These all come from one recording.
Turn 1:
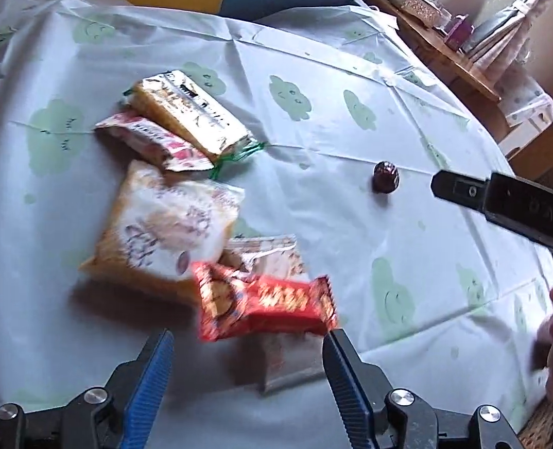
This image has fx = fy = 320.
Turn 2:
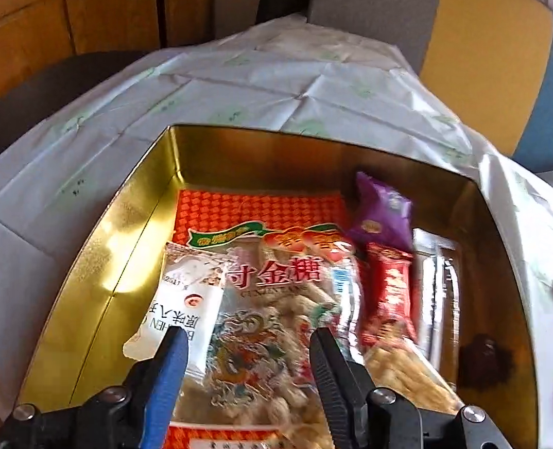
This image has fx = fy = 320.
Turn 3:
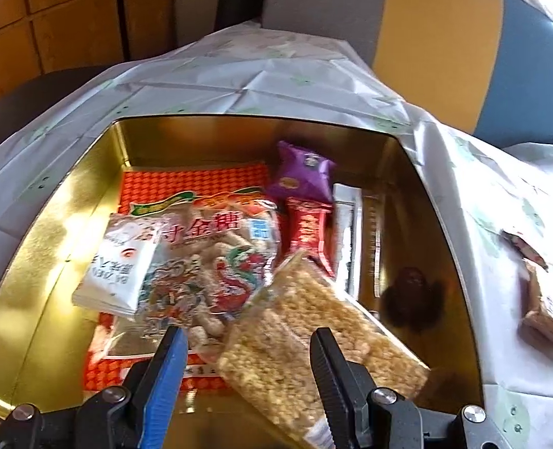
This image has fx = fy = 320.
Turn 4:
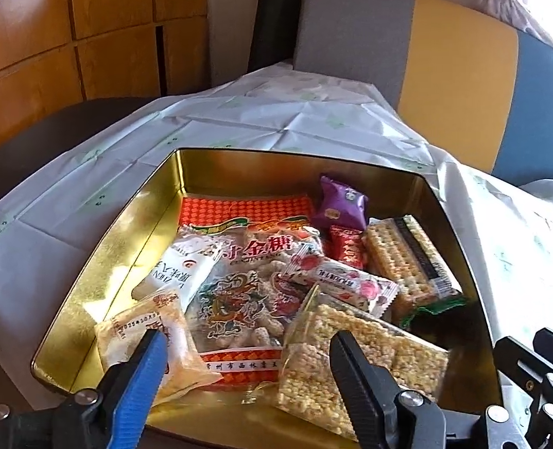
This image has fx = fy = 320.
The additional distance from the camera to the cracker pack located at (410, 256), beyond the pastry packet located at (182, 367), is 70 mm.
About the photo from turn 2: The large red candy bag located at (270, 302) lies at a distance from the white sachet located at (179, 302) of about 56 mm.
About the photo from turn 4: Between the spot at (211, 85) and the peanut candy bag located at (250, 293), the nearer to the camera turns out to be the peanut candy bag located at (250, 293).
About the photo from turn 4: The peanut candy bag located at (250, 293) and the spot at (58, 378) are 152 mm apart.
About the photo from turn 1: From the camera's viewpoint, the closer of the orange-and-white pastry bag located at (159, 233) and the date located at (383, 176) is the orange-and-white pastry bag.
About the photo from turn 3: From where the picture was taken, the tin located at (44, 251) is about 185 mm away.
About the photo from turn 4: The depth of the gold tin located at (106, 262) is 220 mm.
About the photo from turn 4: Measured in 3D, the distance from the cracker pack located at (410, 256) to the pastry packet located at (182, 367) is 180 mm.
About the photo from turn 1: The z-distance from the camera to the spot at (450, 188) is 169 mm.
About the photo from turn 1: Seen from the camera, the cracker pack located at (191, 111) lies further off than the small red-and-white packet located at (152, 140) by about 32 mm.
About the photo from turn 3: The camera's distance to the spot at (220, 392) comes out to 155 mm.
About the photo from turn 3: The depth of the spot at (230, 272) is 196 mm.
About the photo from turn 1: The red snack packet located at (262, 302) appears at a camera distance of 139 mm.
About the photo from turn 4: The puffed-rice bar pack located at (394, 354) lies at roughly 172 mm from the camera.
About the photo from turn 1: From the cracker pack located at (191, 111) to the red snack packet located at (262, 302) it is 145 mm.
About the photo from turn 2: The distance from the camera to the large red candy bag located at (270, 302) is 190 mm.
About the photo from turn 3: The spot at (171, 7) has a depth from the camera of 1110 mm.
